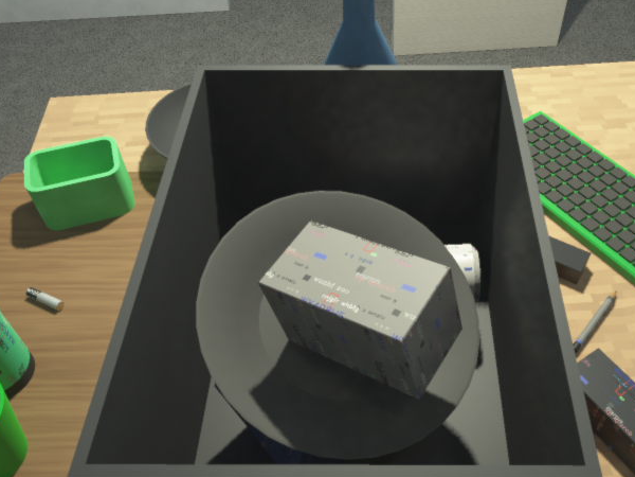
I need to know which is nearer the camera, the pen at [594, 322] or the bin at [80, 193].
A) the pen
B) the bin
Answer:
A
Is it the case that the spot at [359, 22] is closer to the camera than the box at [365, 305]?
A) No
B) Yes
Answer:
A
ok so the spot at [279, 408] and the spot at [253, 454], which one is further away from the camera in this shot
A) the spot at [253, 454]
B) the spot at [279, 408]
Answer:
A
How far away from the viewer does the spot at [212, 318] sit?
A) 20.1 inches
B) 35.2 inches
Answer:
A
